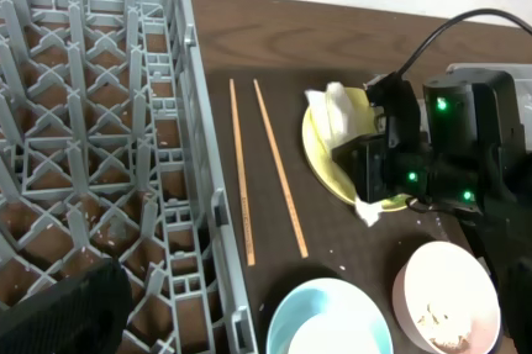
1. left shift needed to align gripper with the yellow plate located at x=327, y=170?
a) Yes b) No
b
2. If the hand keeps moving straight where it points, how far until the fingertips are level with the yellow plate?
a) 20.4 cm b) 35.3 cm c) 61.1 cm
b
